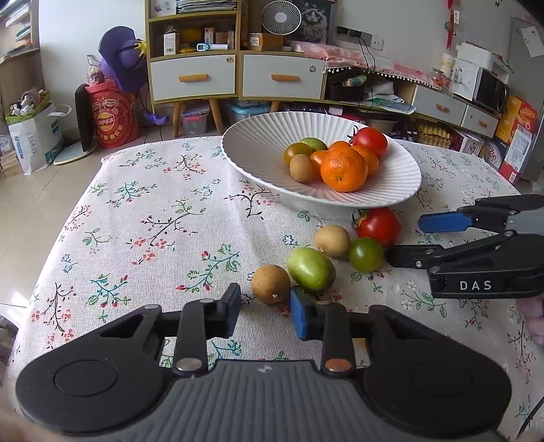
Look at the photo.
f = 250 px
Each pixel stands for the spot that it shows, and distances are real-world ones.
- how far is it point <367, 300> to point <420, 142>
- 1476 millimetres
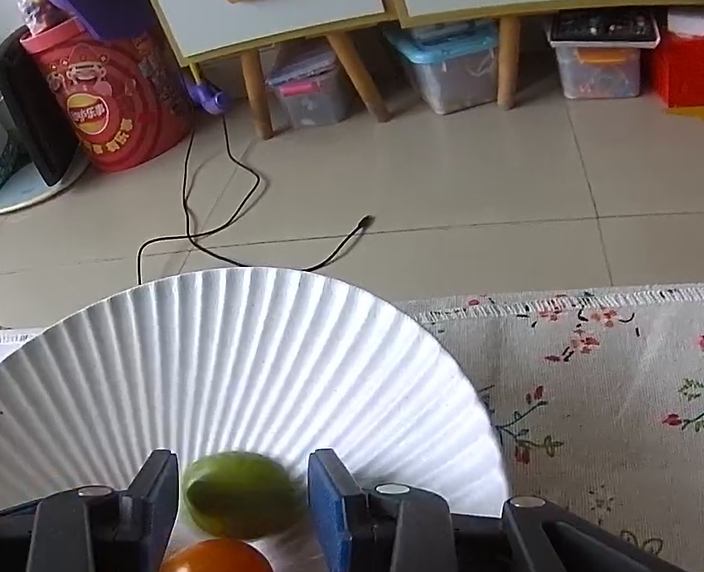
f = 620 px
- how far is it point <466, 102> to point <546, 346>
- 874 millimetres
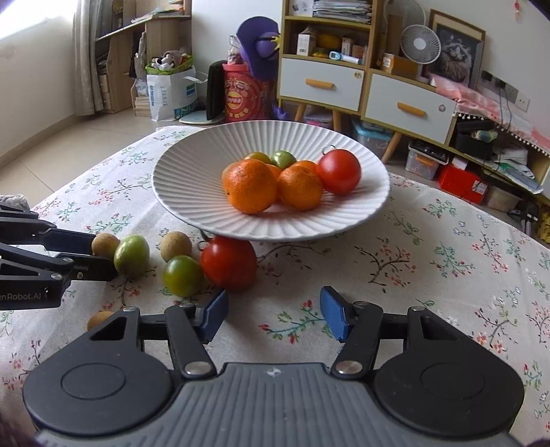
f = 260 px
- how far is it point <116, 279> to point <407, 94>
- 1028 millimetres
